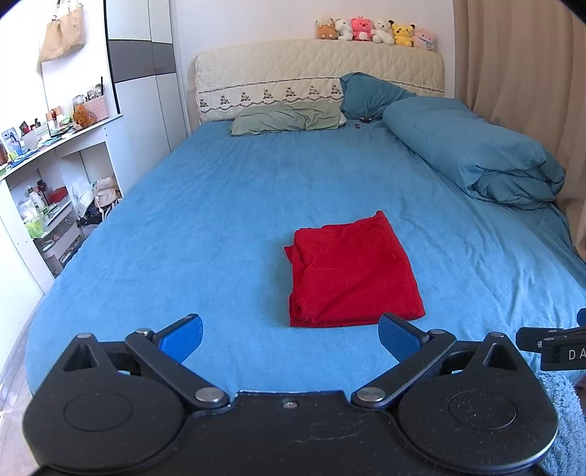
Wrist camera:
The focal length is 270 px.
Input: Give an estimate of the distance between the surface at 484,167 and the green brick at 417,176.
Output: I'd need a view that shows the green brick, and this one doesn't.
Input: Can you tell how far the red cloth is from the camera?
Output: about 47.8 centimetres
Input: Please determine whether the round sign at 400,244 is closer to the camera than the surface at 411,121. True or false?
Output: There isn't a round sign in this view.
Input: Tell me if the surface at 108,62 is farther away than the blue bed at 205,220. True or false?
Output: true
